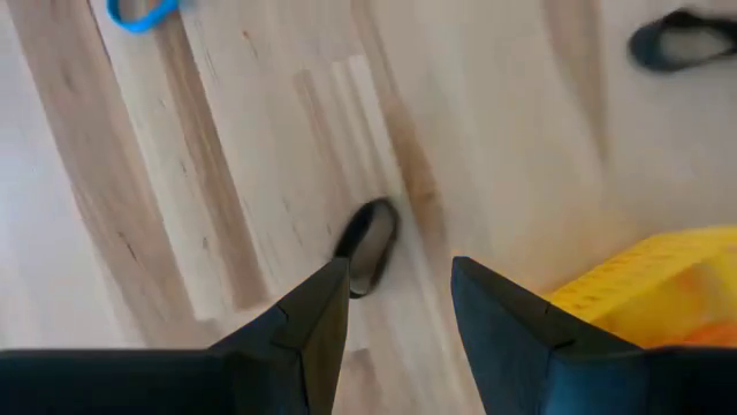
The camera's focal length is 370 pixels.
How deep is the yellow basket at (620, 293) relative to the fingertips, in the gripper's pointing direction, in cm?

approximately 3.2 centimetres

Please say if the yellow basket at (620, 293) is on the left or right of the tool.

right

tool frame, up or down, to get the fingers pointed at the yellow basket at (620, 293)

down

